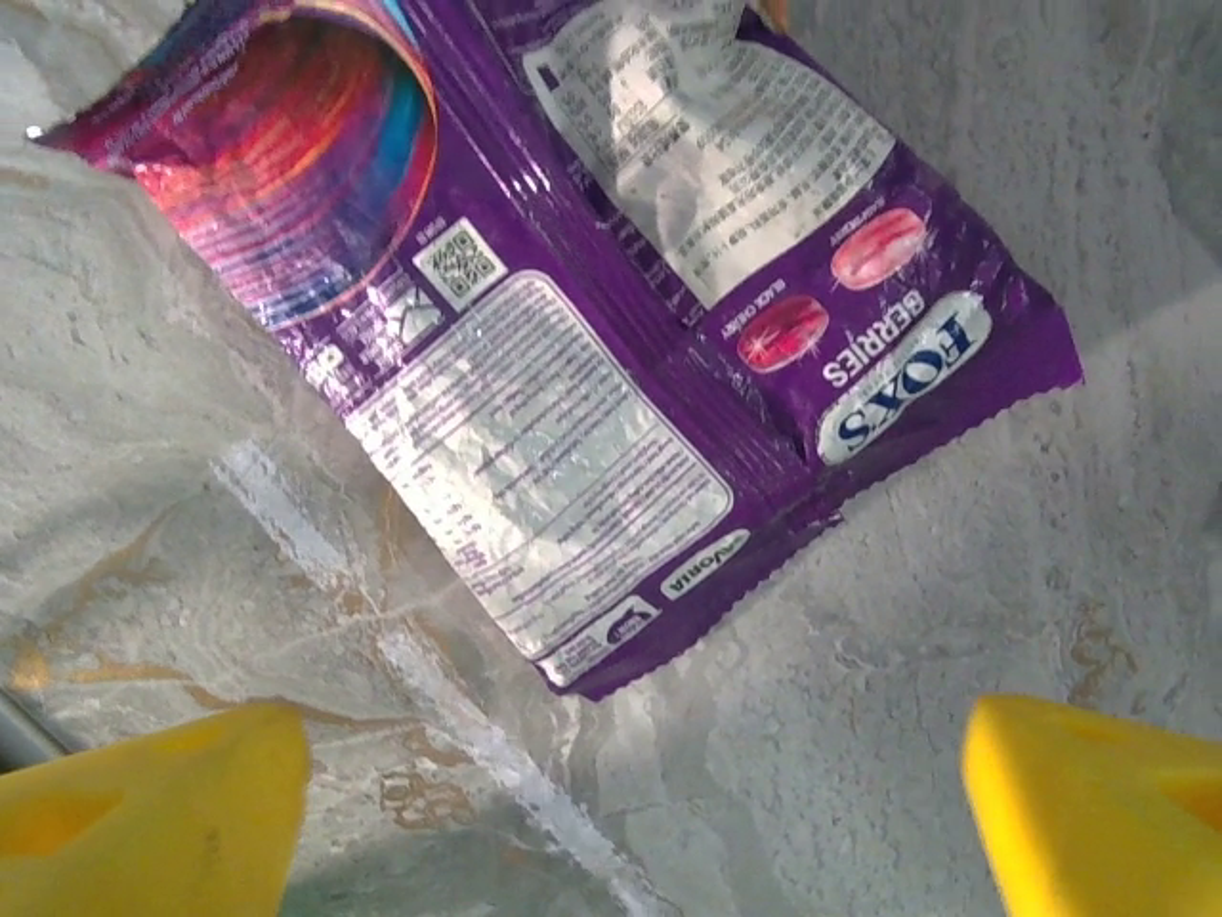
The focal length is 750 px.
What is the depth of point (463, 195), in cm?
12.6
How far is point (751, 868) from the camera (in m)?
0.199
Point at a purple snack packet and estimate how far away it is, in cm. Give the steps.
Pixel: (621, 291)
Edge pixels: (363, 442), (789, 44)
Apparent size = √((789 − 363)² + (442 − 44)²) = 583 px
True size ≈ 10.9 cm
Distance from the camera = focal length × true size ÷ apparent size = 750 × 10.9 ÷ 583 = 14.0 cm
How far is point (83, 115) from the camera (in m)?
0.132
